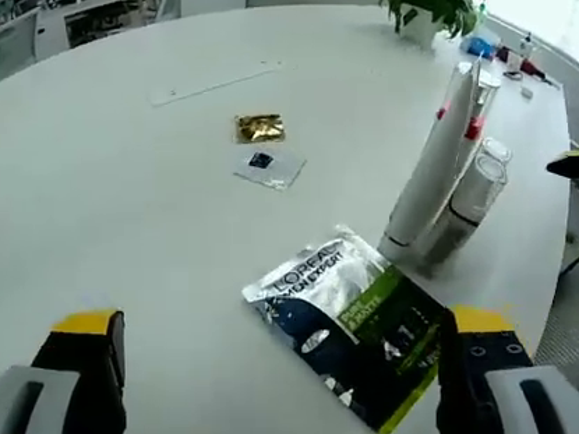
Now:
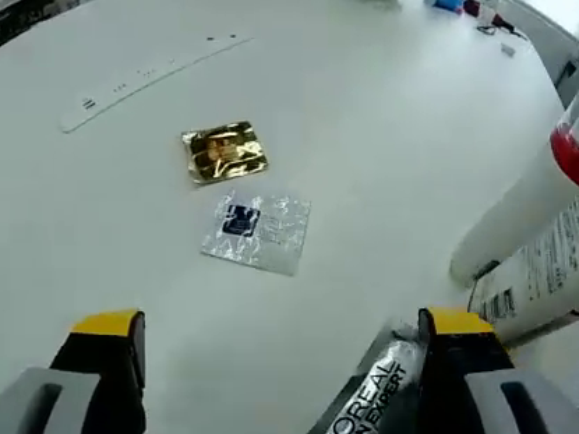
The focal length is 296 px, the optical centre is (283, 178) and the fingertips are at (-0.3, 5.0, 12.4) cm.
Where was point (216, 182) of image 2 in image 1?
[251, 143]
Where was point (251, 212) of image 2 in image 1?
[267, 157]
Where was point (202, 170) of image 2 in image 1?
[244, 136]
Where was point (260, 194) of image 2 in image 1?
[276, 151]
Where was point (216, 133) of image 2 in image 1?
[257, 118]
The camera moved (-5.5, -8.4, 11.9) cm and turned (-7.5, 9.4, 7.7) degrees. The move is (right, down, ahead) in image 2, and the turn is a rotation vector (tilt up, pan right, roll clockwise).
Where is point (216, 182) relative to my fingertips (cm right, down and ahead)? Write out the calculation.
Match in image 1: (251, 143)
Lens distortion: small
Corrected for the turn = (251, 143) rotated by (7.5, -9.4, -7.7) degrees = (192, 109)
Shift in y = 109 − 182 = -73 px
Pixels from centre = 109 − 178 = -69 px
Depth = (focal length × move down − pixels from centre × move ahead) ÷ shift = (296 × (-8.4) − (-69) × 11.9) ÷ (-73) = (-2486.4 − (-821.1)) ÷ (-73) = -1665.3 ÷ (-73) = 22.8 cm
Right of the camera = (x − centre x) × depth ÷ focal length = (216 − 283) × 22.8 ÷ 296 = -5.2 cm
Down from the camera = (y − centre y) × depth ÷ focal length = (182 − 178) × 22.8 ÷ 296 = 0.3 cm
Offset = (right, down, depth) − fingertips = (-5.2, 0.3, 22.8) − (-0.3, 5.0, 12.4) = (-4.9, -4.7, 10.4) cm
Between the fingers? no
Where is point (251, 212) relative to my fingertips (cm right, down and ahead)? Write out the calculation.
Match in image 1: (267, 157)
Lens distortion: small
Corrected for the turn = (267, 157) rotated by (7.5, -9.4, -7.7) degrees = (211, 122)
Shift in y = 122 − 212 = -90 px
Pixels from centre = 122 − 178 = -56 px
Depth = (focal length × move down − pixels from centre × move ahead) ÷ shift = (296 × (-8.4) − (-56) × 11.9) ÷ (-90) = (-2486.4 − (-666.4)) ÷ (-90) = -1820 ÷ (-90) = 20.2 cm
Right of the camera = (x − centre x) × depth ÷ focal length = (251 − 283) × 20.2 ÷ 296 = -2.2 cm
Down from the camera = (y − centre y) × depth ÷ focal length = (212 − 178) × 20.2 ÷ 296 = 2.3 cm
Offset = (right, down, depth) − fingertips = (-2.2, 2.3, 20.2) − (-0.3, 5.0, 12.4) = (-1.9, -2.7, 7.8) cm
Between the fingers? no
